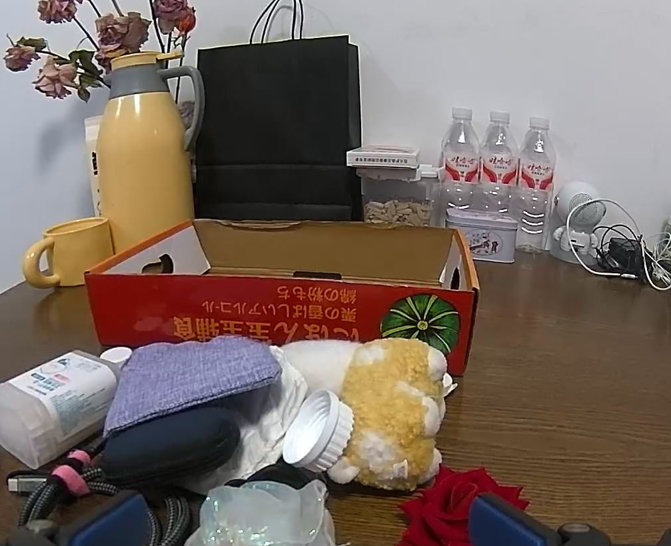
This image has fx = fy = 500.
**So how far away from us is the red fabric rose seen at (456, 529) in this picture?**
7.2 inches

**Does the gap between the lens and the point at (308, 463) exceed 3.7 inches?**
yes

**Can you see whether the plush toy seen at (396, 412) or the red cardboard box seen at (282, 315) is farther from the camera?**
the red cardboard box

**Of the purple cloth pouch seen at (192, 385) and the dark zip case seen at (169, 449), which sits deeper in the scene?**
the purple cloth pouch

